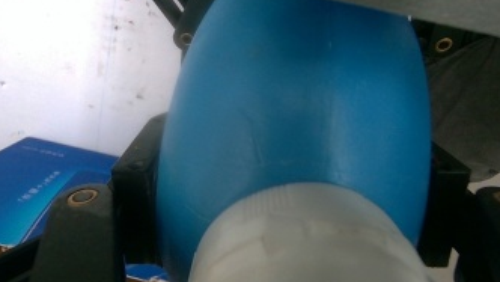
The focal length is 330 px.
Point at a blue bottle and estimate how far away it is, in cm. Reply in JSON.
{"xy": [300, 107], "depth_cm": 6.5}
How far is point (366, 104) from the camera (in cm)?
6.6
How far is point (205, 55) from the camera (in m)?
0.073
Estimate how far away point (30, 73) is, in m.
0.359
